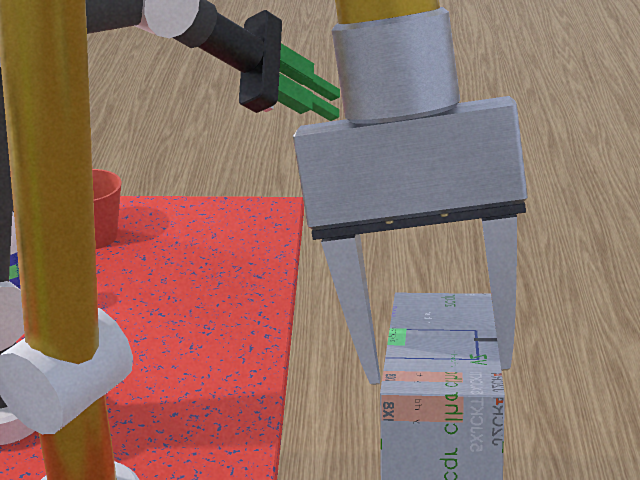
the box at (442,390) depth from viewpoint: 633 mm
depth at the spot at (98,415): 977 mm
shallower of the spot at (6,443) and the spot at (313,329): the spot at (6,443)
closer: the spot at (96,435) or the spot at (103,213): the spot at (96,435)
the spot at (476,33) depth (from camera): 4722 mm
